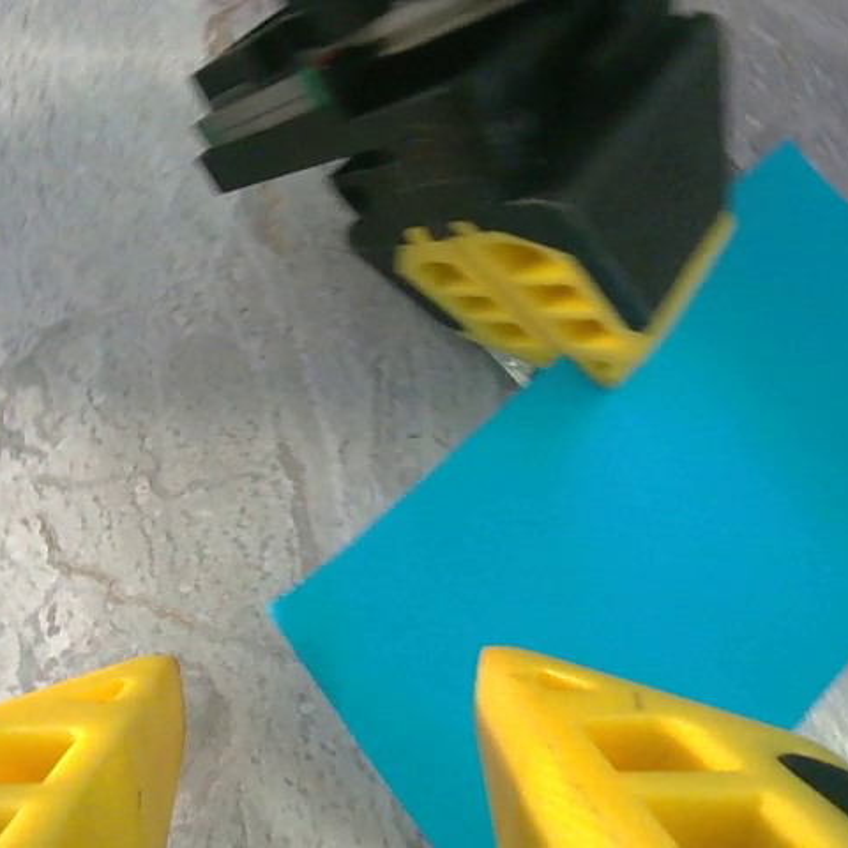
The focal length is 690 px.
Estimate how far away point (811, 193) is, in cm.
19.0
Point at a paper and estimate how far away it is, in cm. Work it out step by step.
Pixel: (672, 530)
Endpoints: (524, 392), (808, 705)
Span in the image = sqrt((808 - 524)**2 + (705 - 392)**2) = 423 px
True span ~ 9.3 cm
Distance = focal length * true span / span in the image = 690 * 9.3 / 423 = 15.2 cm
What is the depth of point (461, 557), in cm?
13.4
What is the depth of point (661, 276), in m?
0.118
